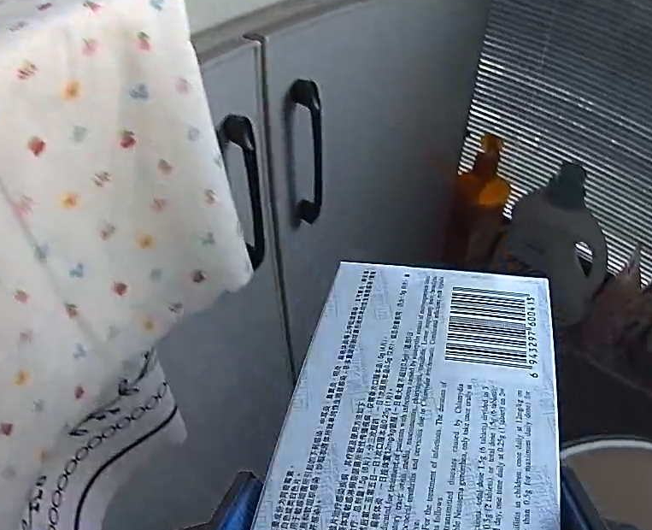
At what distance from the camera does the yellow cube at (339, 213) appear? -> I can't tell, because I don't see any yellow cube.
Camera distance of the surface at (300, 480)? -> It's 0.103 m away.
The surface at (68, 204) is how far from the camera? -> I'd estimate 0.207 m.
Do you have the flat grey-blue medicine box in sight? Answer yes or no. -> Yes.
